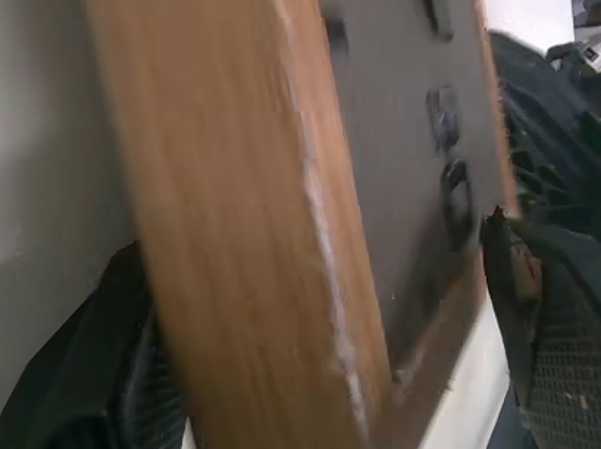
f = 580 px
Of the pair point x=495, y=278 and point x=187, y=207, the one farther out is point x=495, y=278.
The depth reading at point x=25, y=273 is 75mm.
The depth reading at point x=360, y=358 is 65mm.
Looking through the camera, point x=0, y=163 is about 73mm away.
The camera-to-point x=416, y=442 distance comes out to 81mm.
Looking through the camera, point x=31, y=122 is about 76mm away.
